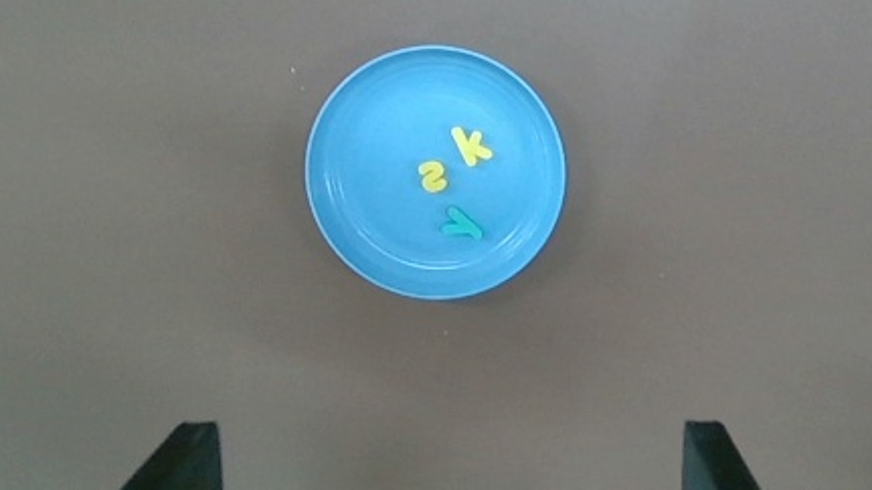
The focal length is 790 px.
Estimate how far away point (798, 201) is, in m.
0.628
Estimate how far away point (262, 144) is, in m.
0.620
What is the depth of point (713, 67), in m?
0.610
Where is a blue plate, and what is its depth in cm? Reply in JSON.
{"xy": [438, 154], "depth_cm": 61.3}
